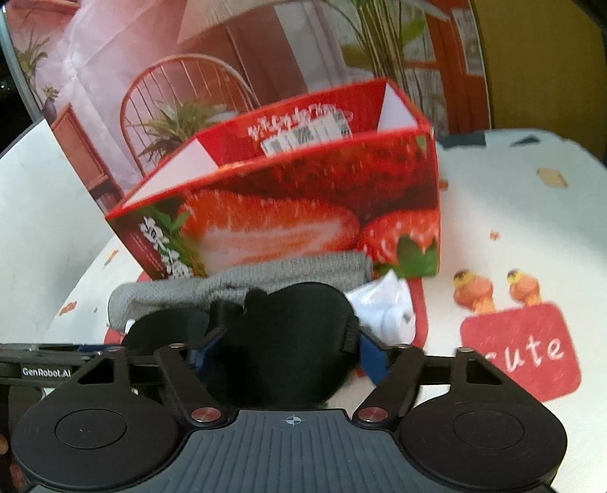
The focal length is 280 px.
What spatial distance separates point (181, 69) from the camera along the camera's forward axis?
0.485m

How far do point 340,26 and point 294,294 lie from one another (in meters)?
0.518

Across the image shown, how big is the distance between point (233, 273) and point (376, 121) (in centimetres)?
26.7

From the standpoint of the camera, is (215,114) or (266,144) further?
(215,114)

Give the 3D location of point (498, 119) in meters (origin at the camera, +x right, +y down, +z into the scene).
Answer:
(0.423, -0.295, 0.407)

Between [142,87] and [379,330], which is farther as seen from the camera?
[142,87]

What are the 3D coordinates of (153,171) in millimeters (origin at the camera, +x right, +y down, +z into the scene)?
(-176, -118, 320)

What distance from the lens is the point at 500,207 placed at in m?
0.238

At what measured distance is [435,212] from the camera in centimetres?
17.2

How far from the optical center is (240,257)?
24.2 centimetres

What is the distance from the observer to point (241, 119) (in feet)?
1.194

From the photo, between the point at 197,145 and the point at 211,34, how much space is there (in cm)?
28.7

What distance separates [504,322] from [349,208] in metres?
0.143

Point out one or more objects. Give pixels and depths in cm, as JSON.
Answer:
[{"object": "printed tablecloth", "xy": [531, 227], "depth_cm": 20.3}, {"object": "white sock", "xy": [387, 307], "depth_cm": 16.3}, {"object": "grey cloth", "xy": [265, 277], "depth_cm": 22.2}, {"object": "strawberry box", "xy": [303, 212], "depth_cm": 19.5}]

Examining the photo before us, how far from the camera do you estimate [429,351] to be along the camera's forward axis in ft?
0.569

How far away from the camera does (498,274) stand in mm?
189

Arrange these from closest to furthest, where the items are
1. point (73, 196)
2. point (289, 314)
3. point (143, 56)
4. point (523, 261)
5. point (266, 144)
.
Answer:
point (289, 314) → point (523, 261) → point (266, 144) → point (143, 56) → point (73, 196)

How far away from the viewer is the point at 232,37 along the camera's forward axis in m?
0.424
